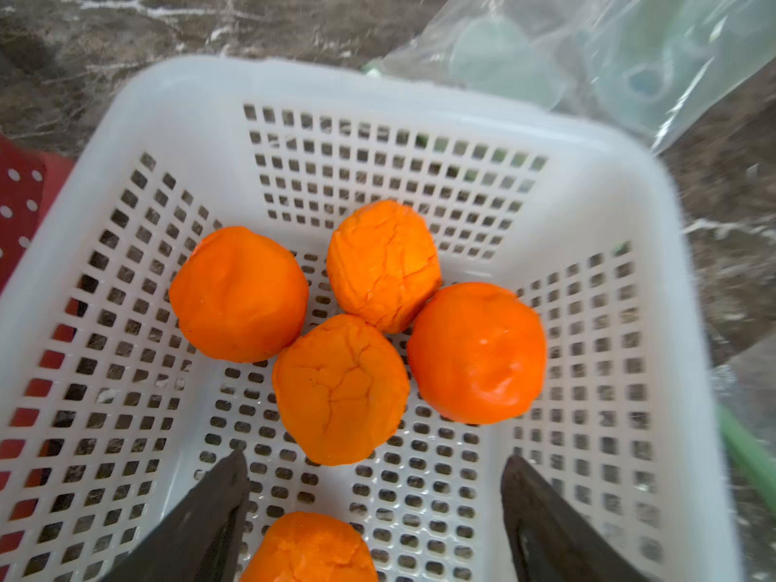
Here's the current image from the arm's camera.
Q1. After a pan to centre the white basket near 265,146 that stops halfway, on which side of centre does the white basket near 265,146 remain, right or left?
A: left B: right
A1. A

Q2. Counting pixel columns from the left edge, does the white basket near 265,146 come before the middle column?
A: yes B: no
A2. A

